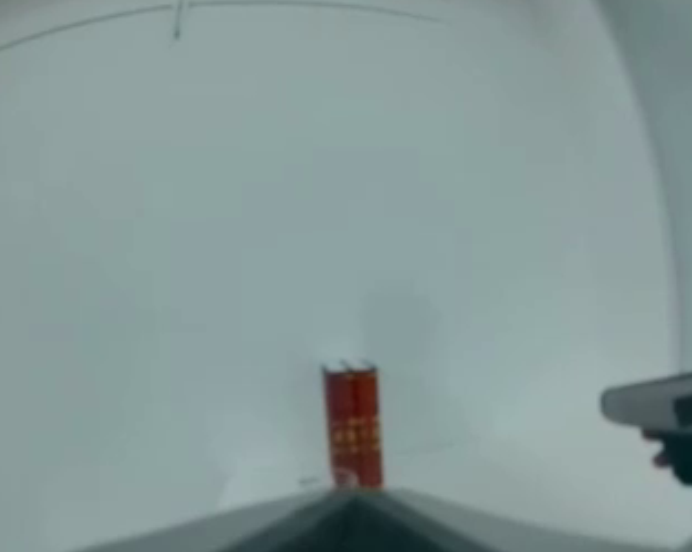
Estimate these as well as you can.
point x=480, y=258 distance from point x=185, y=238 (mm) ... 793
depth of point x=129, y=145 (mm) ... 777
range point x=453, y=54 to point x=320, y=409 (mm) ... 1204
point x=185, y=238 observed depth (mm) ... 774
closest to lens, point x=560, y=193 or point x=320, y=409 ... point x=320, y=409
depth excess of point x=480, y=258 over point x=116, y=400 (mm) ... 256
lens-to-point x=453, y=54 distance (mm) ... 1038
